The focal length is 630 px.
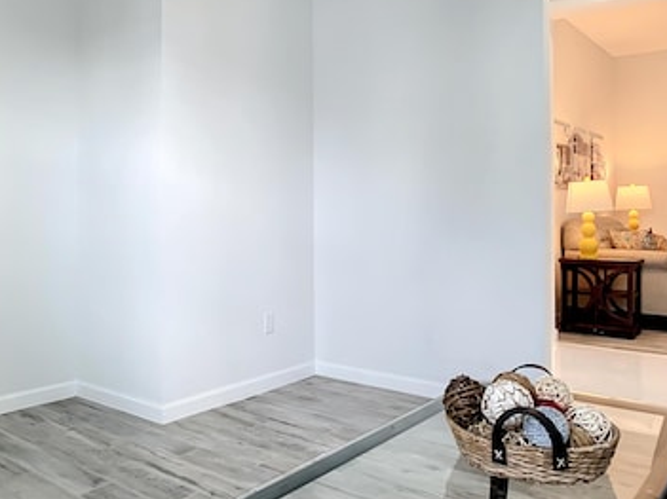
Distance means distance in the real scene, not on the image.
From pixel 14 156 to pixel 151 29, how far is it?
98cm

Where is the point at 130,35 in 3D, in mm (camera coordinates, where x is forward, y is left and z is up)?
(3089, 1051, 1109)

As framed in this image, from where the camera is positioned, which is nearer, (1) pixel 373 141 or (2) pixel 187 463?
(2) pixel 187 463

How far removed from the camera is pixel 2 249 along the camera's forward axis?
10.1ft

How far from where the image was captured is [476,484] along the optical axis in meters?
1.61

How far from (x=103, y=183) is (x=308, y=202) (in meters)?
1.30

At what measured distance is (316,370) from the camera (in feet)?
13.3

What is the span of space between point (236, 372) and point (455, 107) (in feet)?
6.15

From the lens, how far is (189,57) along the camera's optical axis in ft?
10.2

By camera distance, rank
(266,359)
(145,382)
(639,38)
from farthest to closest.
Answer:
(639,38)
(266,359)
(145,382)

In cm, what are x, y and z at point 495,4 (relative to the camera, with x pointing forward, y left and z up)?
(330, -81, 127)

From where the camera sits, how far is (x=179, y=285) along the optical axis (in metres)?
3.12

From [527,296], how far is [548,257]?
0.73 ft

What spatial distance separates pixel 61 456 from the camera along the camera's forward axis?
2.58m

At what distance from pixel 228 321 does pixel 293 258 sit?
648mm

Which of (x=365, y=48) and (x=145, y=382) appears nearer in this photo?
(x=145, y=382)

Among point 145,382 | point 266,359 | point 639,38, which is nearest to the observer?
point 145,382

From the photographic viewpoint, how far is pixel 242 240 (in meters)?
3.48

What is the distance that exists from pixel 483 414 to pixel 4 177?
2654 millimetres

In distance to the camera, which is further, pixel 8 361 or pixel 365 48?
pixel 365 48

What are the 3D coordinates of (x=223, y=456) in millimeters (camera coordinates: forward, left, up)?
(2660, 473, -865)

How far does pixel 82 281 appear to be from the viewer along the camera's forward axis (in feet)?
11.2

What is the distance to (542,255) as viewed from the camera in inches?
127
